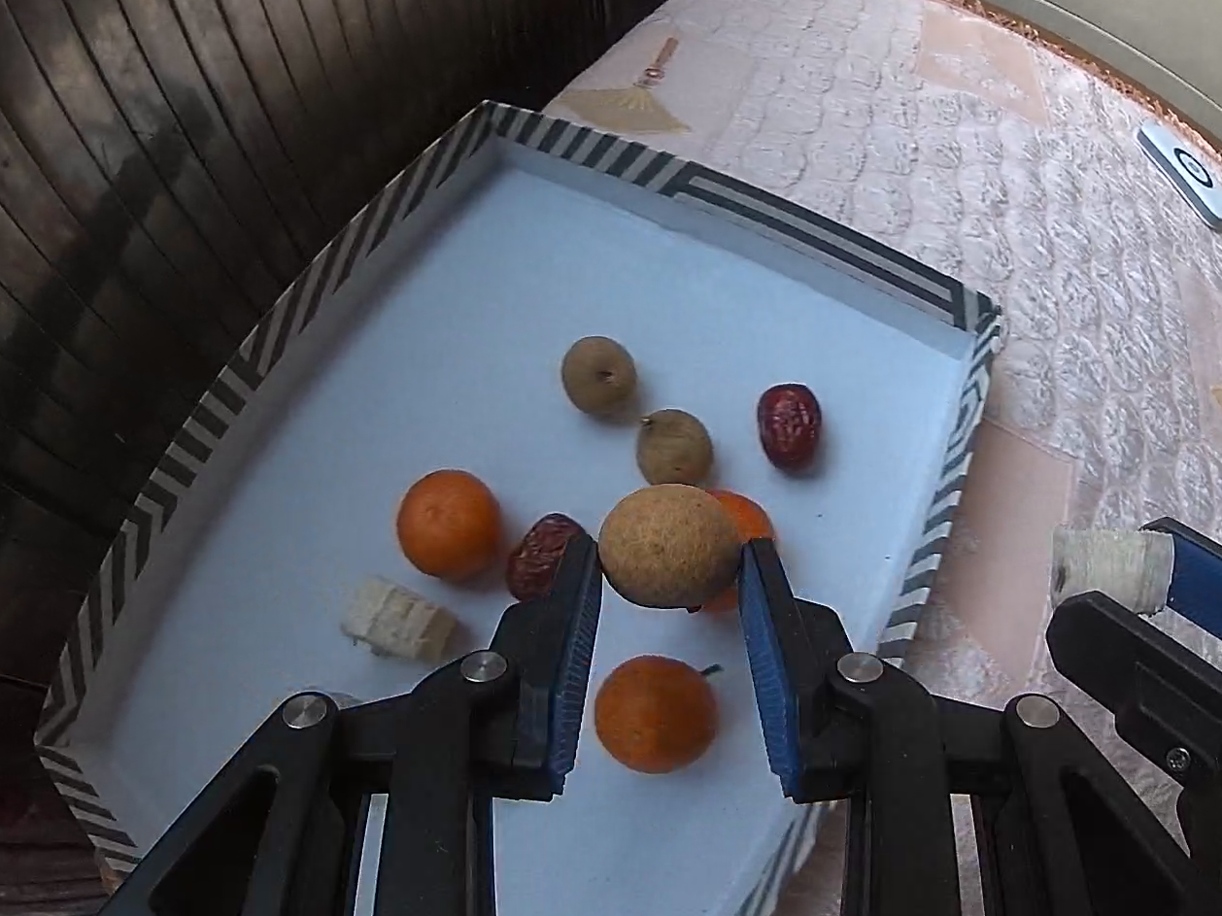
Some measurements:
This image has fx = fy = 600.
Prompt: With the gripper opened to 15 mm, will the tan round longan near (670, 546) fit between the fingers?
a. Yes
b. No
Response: b.

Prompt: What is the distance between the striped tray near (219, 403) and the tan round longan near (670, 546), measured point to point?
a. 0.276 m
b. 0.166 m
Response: b.

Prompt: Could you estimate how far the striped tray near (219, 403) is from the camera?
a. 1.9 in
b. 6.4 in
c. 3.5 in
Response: b.

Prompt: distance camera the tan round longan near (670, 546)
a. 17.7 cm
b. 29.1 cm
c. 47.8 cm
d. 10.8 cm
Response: d.

